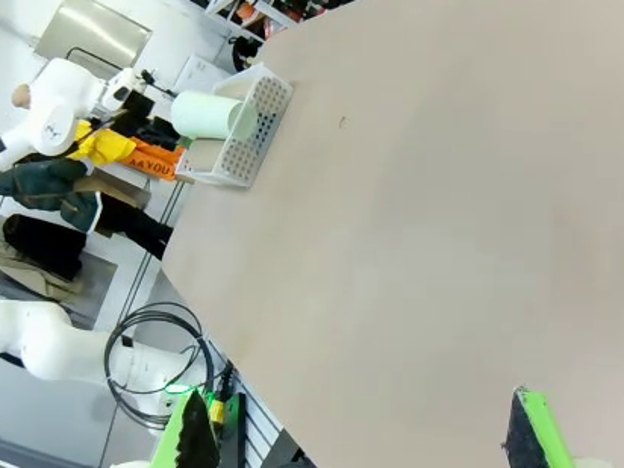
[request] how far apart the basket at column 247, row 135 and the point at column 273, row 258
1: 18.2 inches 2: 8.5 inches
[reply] 2: 8.5 inches
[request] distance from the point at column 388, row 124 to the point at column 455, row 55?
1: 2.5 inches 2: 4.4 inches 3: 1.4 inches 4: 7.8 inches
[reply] 2: 4.4 inches
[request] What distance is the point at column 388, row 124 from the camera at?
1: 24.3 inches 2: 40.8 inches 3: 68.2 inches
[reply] 1: 24.3 inches
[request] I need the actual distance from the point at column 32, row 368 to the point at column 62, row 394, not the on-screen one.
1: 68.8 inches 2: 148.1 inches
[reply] 2: 148.1 inches
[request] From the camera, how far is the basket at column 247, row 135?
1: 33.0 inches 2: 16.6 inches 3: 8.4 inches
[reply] 1: 33.0 inches
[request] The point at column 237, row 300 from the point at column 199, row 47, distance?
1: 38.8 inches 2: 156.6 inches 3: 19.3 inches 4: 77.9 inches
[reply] 2: 156.6 inches
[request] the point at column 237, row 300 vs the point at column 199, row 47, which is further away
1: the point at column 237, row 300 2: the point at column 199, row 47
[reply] 2: the point at column 199, row 47
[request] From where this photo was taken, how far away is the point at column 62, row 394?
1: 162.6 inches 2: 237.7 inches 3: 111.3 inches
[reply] 1: 162.6 inches
